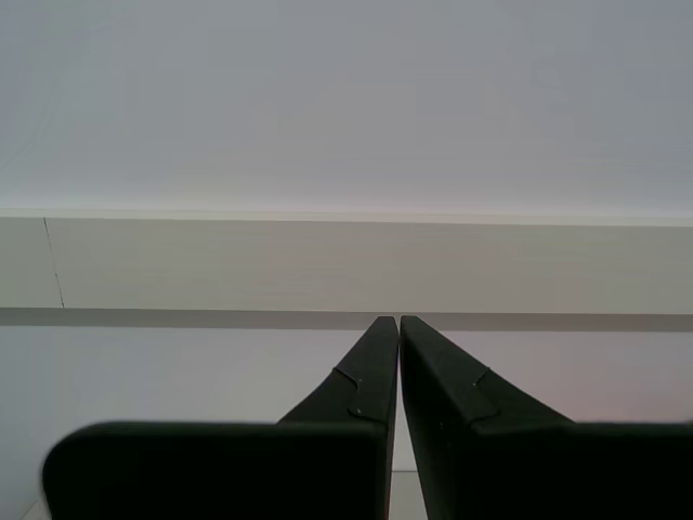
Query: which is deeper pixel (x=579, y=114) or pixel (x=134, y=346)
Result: Pixel (x=134, y=346).
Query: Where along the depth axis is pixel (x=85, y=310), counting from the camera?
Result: 54 cm.
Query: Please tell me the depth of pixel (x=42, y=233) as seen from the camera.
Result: 49 cm.
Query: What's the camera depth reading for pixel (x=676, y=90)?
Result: 47 cm.
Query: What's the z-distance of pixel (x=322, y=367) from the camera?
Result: 57 cm.
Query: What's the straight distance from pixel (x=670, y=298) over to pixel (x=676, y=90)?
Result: 24 cm.
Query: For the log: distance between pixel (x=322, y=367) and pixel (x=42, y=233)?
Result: 37 cm.
